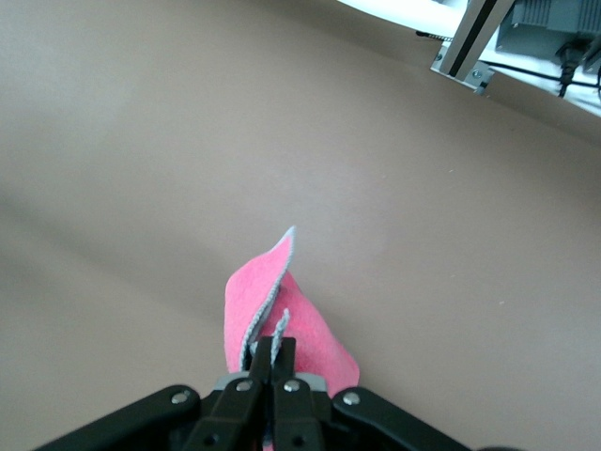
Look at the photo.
The camera is separated from pixel 84,411 by 0.496m.
The camera sees pixel 274,404 at a depth of 0.107m.
The range from the camera to pixel 221,306 is 0.498m.
Pixel 315,395 lies at roughly 0.119m from the camera.
The Euclidean distance from pixel 531,348 to pixel 84,411 measures 0.598m.
The camera's distance to pixel 493,376 comes out to 0.449m.
The distance of pixel 493,376 from pixel 315,395 is about 0.425m.
